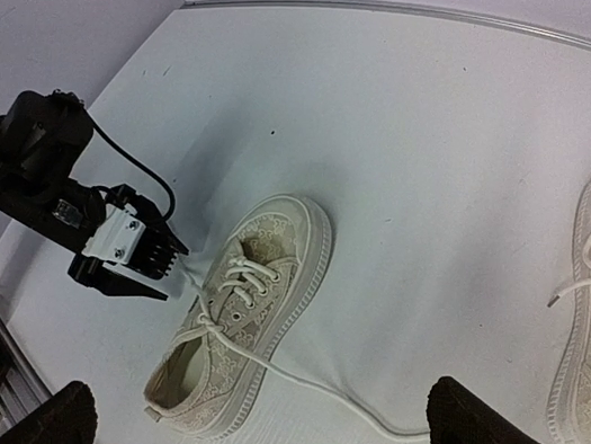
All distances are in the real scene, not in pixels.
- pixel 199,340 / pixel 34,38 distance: 63.5 centimeters
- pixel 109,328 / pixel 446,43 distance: 56.3 centimeters
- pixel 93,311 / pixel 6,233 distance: 33.3 centimeters
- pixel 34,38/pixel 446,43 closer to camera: Pixel 446,43
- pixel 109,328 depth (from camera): 41.8 centimeters
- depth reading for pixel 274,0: 65.3 centimeters
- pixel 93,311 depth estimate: 43.7 centimeters
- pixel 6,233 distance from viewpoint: 58.5 centimeters
